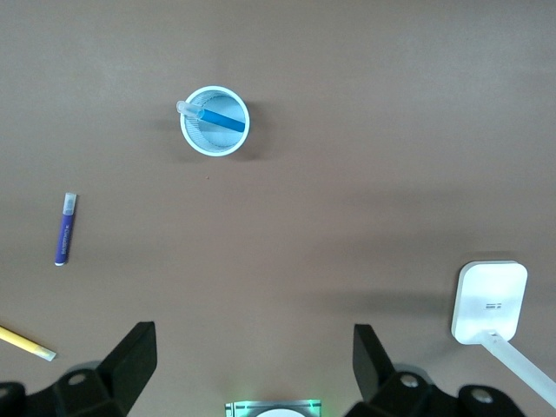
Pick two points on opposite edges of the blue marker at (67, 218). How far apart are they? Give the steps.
Physical span ≈ 13.0 cm
Edge pixels: (60, 265), (71, 192)
Apparent span = √((71 - 60)² + (265 - 192)²) = 74 px
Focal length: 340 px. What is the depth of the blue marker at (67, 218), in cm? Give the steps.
Distance = focal length · physical span / apparent span = 340 · 13.0 / 74 = 59.7 cm
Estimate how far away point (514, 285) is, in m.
0.607
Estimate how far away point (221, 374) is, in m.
0.660
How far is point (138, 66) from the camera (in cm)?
51.0
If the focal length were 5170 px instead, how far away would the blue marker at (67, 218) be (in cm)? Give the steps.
Distance = focal length · physical span / apparent span = 5170 · 13.0 / 74 = 908.2 cm
